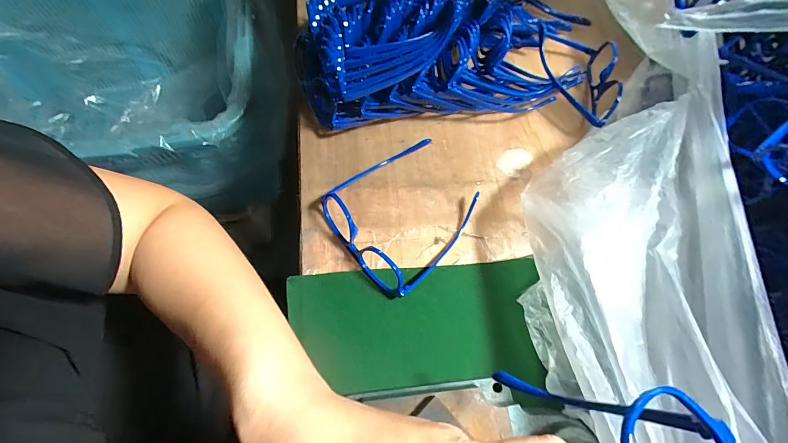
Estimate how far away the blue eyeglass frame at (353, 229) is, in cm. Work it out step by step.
Edge pixels: (374, 284), (479, 191)
Real size ≈ 13.6 cm
Size in pixels = sqrt((479 - 374)^2 + (284 - 191)^2) = 140 px
Focal length ≈ 370 px
Distance from the camera = focal length * real size / size in pixels = 370 * 13.6 / 140 = 35.9 cm
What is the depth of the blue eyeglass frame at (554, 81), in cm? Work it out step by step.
Edge pixels: (540, 23), (601, 126)
Real size ≈ 13.5 cm
Size in pixels = sqrt((601 - 540)^2 + (126 - 23)^2) = 120 px
Distance from the camera = focal length * real size / size in pixels = 370 * 13.5 / 120 = 41.6 cm
